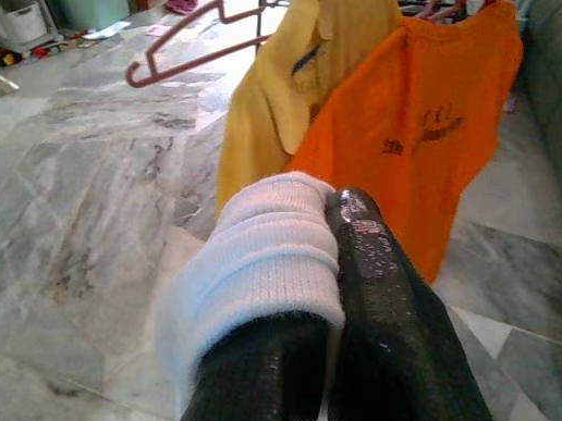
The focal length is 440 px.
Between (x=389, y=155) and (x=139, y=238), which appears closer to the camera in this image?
(x=389, y=155)

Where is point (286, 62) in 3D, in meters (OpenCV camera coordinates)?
(0.008, -0.186, 0.546)

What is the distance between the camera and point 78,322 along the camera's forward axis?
1103 millimetres

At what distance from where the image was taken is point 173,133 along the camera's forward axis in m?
1.656

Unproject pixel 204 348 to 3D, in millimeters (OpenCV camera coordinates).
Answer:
(-11, 19, 62)

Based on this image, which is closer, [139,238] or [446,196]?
[446,196]

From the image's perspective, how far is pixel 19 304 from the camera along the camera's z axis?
114.1cm

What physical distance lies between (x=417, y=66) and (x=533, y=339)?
0.816 m

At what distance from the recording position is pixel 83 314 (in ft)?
3.666

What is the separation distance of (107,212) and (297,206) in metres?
1.398

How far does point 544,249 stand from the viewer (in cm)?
123.1

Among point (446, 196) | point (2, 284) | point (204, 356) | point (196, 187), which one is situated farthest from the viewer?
point (196, 187)

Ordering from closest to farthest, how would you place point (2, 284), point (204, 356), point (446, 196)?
1. point (204, 356)
2. point (446, 196)
3. point (2, 284)

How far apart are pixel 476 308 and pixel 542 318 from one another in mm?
149

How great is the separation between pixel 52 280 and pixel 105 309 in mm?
196

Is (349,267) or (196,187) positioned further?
(196,187)

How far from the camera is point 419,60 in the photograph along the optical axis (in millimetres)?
527

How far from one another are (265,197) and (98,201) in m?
1.437

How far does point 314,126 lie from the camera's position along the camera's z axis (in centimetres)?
51.0

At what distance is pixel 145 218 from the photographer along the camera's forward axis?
1.346 meters

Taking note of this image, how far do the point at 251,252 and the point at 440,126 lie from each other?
0.611 metres

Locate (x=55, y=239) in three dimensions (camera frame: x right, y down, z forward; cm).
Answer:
(-66.8, 8.7, 129.4)

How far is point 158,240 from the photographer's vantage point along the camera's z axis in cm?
128.2
